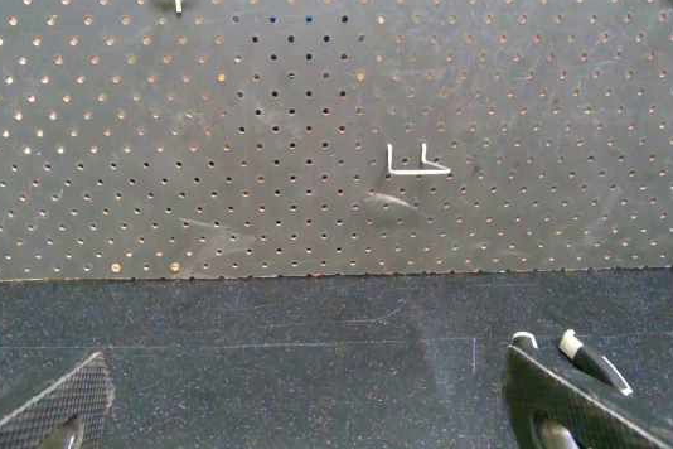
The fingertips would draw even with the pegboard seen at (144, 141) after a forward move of 23.8 cm.
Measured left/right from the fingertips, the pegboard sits 13.6 cm left.
